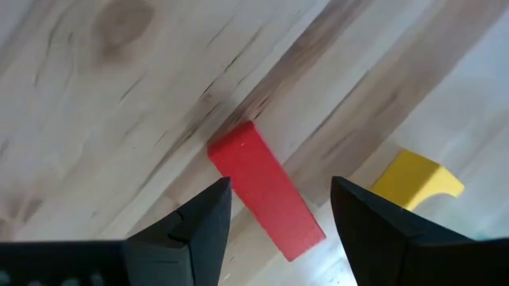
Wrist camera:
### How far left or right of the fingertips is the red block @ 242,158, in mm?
Left by 19 mm.

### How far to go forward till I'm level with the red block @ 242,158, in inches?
1.0 in.

